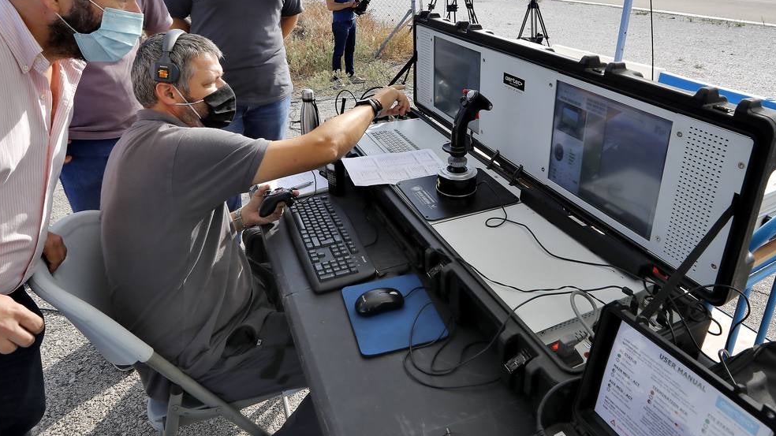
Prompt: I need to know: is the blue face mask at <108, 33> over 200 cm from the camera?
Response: no

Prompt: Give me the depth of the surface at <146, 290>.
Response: 90.2 cm

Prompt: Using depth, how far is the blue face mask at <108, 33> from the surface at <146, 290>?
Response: 40.1 cm

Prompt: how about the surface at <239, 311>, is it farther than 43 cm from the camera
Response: yes

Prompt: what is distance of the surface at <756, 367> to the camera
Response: 84.7 cm

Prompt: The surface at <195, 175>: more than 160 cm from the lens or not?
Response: no

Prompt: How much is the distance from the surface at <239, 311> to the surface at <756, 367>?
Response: 83.1 cm

